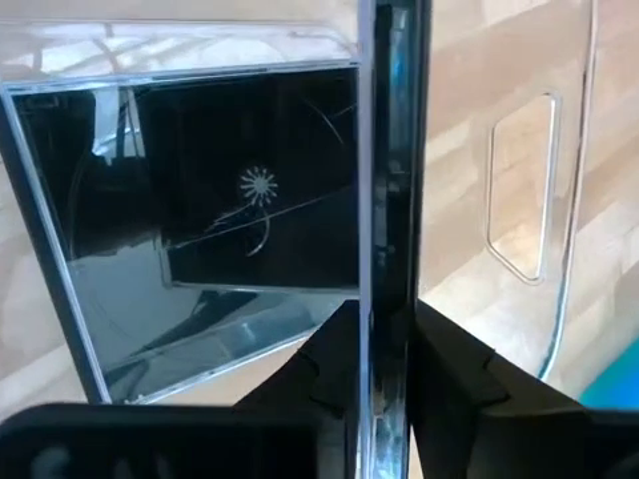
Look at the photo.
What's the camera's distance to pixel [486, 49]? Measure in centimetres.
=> 26.5 cm.
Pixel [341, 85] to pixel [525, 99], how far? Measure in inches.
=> 6.3 in.
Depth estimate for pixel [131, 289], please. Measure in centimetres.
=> 18.5 cm.
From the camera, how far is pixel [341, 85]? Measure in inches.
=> 8.1 in.
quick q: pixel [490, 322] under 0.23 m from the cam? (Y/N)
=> N.
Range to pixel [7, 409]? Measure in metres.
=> 0.173 m.
